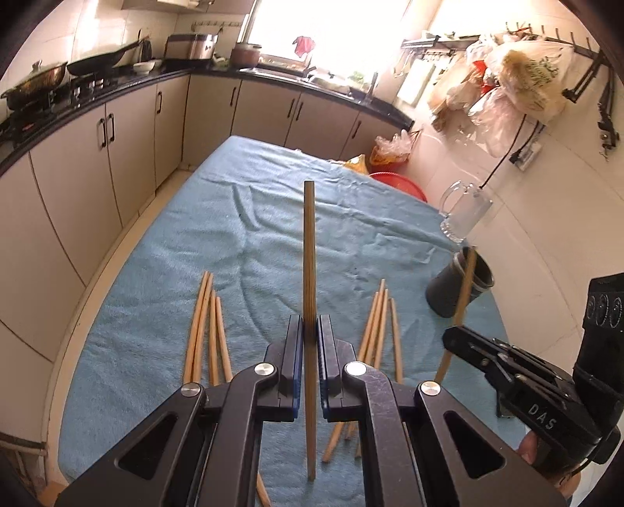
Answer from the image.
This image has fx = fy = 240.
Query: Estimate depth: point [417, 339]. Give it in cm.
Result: About 30.7 cm.
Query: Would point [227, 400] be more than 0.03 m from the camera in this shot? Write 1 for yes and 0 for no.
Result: 1
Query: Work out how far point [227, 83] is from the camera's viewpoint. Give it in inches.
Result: I'd estimate 43.1 in.
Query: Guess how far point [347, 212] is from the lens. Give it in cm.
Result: Roughly 45.0 cm from the viewpoint.
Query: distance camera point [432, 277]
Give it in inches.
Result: Roughly 16.3 in.
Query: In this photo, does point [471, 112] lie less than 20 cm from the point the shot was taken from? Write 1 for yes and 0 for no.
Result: 0
